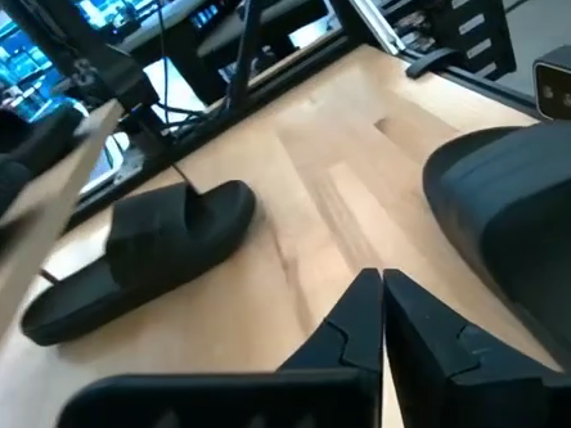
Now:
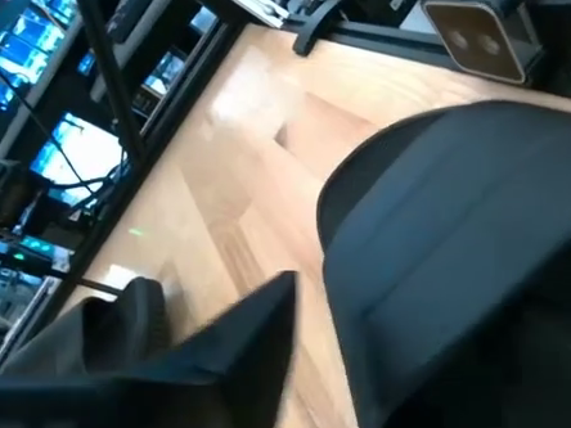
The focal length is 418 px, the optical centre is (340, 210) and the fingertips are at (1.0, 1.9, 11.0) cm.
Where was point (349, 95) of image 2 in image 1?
[445, 112]
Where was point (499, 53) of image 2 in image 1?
out of view
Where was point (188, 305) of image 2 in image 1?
[267, 215]
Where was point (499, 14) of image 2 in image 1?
out of view
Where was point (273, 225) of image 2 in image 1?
[362, 176]
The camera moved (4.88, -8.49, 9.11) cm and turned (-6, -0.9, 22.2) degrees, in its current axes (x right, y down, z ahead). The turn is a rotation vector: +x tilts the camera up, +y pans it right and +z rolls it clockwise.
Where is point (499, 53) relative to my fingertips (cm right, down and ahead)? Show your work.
In image 1: out of view, so can't triangulate
Depth ≈ 16.2 cm
Right of the camera = (x - centre x) * depth / focal length = (499 - 340) * 16.2 / 418 = 6.2 cm
Down from the camera = (y - centre y) * depth / focal length = (53 - 210) * 16.2 / 418 = -6.1 cm
From the fingertips = (right, down, depth) - fingertips = (6.2, -6.1, 16.2) - (1.0, 1.9, 11.0) = (5.2, -8.0, 5.2) cm
Is that point where the fingertips would close? no
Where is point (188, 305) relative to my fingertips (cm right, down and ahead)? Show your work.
In image 1: (267, 215)
Lens distortion: small
Without the rotation = (267, 215) rotated by (6, 0.9, -22.2) degrees = (272, 198)
Shift in y = 198 - 305 = -107 px
Pixels from centre = 198 - 210 = -12 px
Depth = (focal length * move down - pixels from centre * move ahead) / shift = (418 * (-8.49) - (-12) * 9.11) / (-107) = (-3548.82 - (-109.32)) / (-107) = -3439.5 / (-107) = 32.1 cm
Right of the camera ≈ -11.8 cm
Down from the camera ≈ 7.4 cm
From the fingertips = (right, down, depth) - fingertips = (-11.8, 7.4, 32.1) - (1.0, 1.9, 11.0) = (-12.8, 5.5, 21.1) cm
Is that point where the fingertips would close? no
